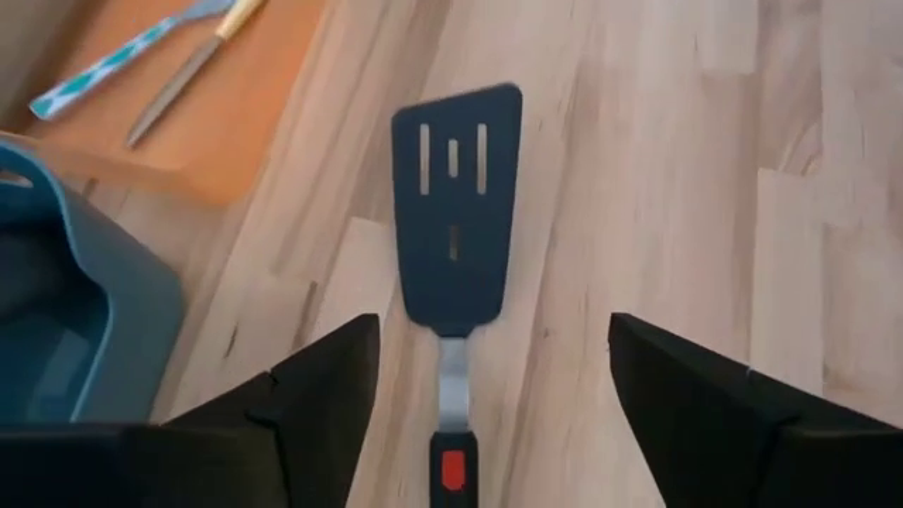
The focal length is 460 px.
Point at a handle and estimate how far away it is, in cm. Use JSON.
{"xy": [453, 445], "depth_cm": 24.3}
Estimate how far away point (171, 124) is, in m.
0.332
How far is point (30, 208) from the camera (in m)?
0.246
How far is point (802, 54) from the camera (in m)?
0.356
